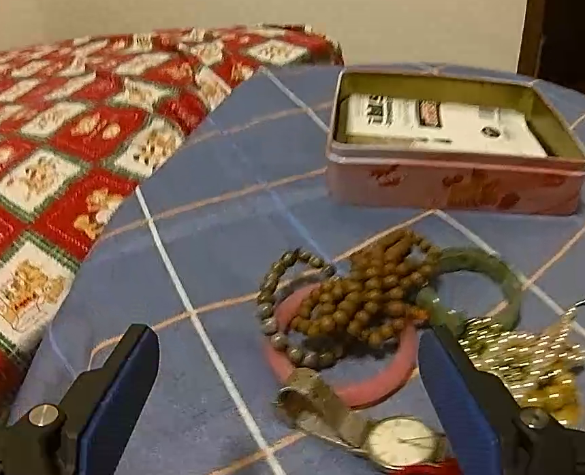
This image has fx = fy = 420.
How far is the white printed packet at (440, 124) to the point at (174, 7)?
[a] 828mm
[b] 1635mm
[b] 1635mm
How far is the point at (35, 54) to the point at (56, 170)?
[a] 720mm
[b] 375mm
[a] 720mm
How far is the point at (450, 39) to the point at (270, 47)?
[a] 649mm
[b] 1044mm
[b] 1044mm
